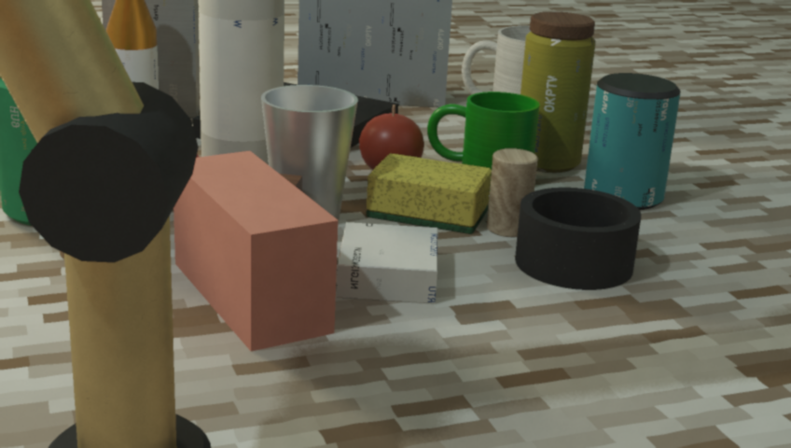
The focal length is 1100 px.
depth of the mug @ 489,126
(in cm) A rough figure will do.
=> 100 centimetres.
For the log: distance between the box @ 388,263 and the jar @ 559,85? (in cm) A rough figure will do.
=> 33 centimetres.
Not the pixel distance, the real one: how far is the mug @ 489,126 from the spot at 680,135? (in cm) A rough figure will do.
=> 32 centimetres.
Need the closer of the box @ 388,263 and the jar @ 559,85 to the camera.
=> The box.
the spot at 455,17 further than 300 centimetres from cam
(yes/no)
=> No.
